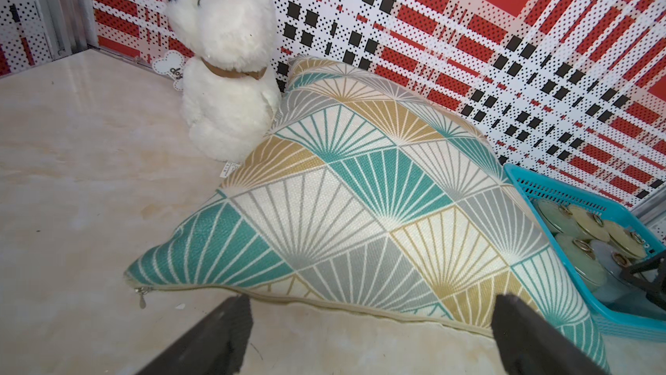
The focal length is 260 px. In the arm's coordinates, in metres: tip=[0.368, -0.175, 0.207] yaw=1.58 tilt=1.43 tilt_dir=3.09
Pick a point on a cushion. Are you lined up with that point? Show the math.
Cushion: at (370, 214)
Spot straight below the gripper: below the picture
Error right in the picture ≈ 0.024 m
Error up in the picture ≈ 0.101 m
Picture right, in the arm's axes = (cos(yaw), sin(yaw)) = (cos(1.58), sin(1.58)) = (-0.009, 1.000)
Picture up, in the arm's axes = (-sin(yaw), cos(yaw)) = (-1.000, -0.009)
Move = error right * picture right + error up * picture up = 0.024 * (-0.009, 1.000) + 0.101 * (-1.000, -0.009) = (-0.101, 0.023) m
Target = tip + move = (0.368, -0.175) + (-0.101, 0.023) = (0.267, -0.152) m
Length of the move = sqrt((-0.101)^2 + 0.023^2) = 0.104 m
Lined up (within 0.02 m)? 0.104 >= 0.02, so no
